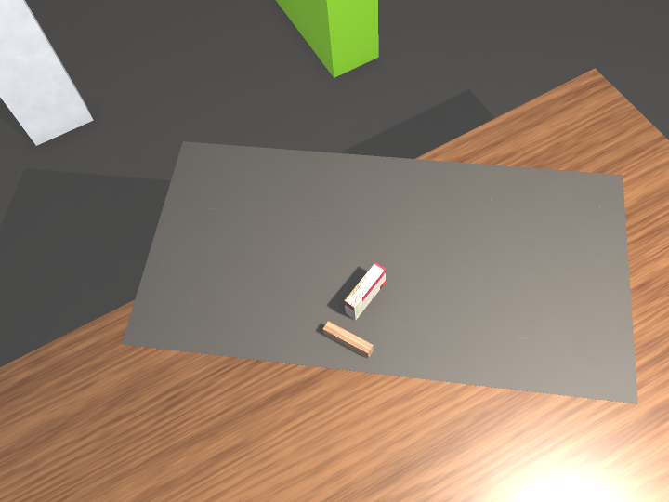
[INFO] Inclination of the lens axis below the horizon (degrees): 61
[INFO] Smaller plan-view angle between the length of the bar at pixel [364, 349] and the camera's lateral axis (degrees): 31
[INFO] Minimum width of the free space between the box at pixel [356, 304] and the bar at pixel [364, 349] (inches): 0.9
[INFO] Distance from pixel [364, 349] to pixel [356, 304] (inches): 2.3
